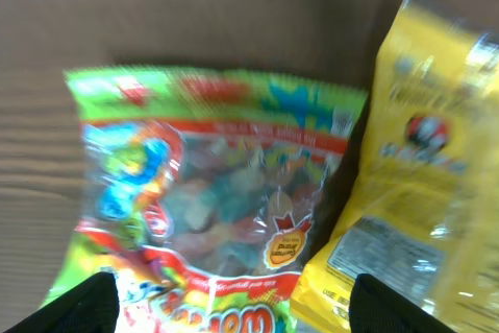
Tell the distance of the fingers tips to the packet at (x=215, y=144).
Options: 3.4 in | 5.3 in
3.4 in

